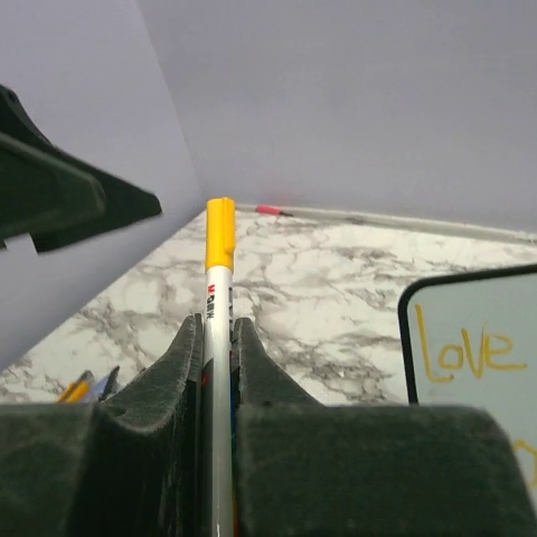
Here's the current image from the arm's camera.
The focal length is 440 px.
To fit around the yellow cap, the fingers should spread 11 millimeters.
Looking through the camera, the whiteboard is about 269 millimeters away.
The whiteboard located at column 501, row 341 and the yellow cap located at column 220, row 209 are 204 millimeters apart.
